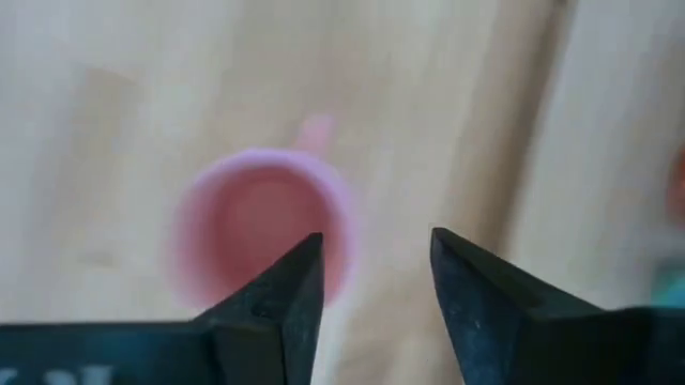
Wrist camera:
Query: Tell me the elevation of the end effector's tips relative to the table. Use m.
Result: 0.151 metres
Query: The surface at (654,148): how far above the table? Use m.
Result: 0.043 metres
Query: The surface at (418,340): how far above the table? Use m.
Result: 0.000 metres
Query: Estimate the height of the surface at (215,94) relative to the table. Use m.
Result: 0.000 metres
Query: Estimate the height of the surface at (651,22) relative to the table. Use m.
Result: 0.043 metres
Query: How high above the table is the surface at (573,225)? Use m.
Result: 0.043 metres
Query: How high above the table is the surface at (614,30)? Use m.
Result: 0.042 metres
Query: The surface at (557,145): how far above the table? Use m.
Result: 0.041 metres
